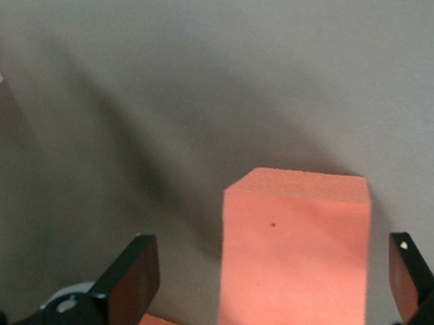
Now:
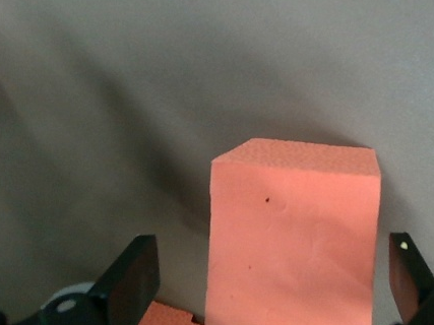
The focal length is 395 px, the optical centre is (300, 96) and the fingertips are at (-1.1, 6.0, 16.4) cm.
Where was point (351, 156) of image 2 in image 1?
[344, 185]
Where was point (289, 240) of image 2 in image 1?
[292, 260]
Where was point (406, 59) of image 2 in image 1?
[392, 97]
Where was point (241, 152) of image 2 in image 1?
[248, 182]
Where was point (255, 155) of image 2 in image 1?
[261, 185]
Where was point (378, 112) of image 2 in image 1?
[368, 144]
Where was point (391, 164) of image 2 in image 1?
[381, 190]
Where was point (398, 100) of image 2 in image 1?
[386, 133]
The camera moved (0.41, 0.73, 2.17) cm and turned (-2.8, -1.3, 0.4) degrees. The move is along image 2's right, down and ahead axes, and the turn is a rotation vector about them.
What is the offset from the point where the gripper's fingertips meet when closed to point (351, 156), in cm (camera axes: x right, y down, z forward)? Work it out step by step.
In image 1: (344, 185)
Lens distortion: small
Corrected for the turn = (344, 185) rotated by (2.8, 1.3, -0.4) degrees = (353, 165)
Disparity in y = 165 − 156 = 9 px, too small to triangulate
Estimated depth ≈ 16.0 cm
Right of the camera = (x − centre x) × depth ÷ focal length = (351 − 300) × 16.0 ÷ 395 = 2.1 cm
Down from the camera = (y − centre y) × depth ÷ focal length = (156 − 96) × 16.0 ÷ 395 = 2.4 cm
Offset = (right, down, depth) − fingertips = (2.1, 2.4, 16.0) − (-1.1, 6.0, 16.4) = (3.2, -3.6, -0.4) cm
Between the fingers? no
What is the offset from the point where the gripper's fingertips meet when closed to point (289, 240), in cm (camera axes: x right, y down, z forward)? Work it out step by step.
In image 1: (292, 260)
Lens distortion: small
Corrected for the turn = (292, 260) rotated by (2.8, 1.3, -0.4) degrees = (302, 238)
Disparity in x = 302 − 289 = 13 px
Pixels from centre = 302 − 300 = 2 px
Depth = (focal length × move right − pixels from centre × move ahead) ÷ disparity = (395 × 0.41 − 2 × 2.17) ÷ 13 = (161.95 − 4.34) ÷ 13 = 157.61 ÷ 13 = 12.1 cm
Right of the camera = (x − centre x) × depth ÷ focal length = (289 − 300) × 12.1 ÷ 395 = -0.3 cm
Down from the camera = (y − centre y) × depth ÷ focal length = (240 − 96) × 12.1 ÷ 395 = 4.4 cm
Offset = (right, down, depth) − fingertips = (-0.3, 4.4, 12.1) − (-1.1, 6.0, 16.4) = (0.8, -1.6, -4.3) cm
Between the fingers? no
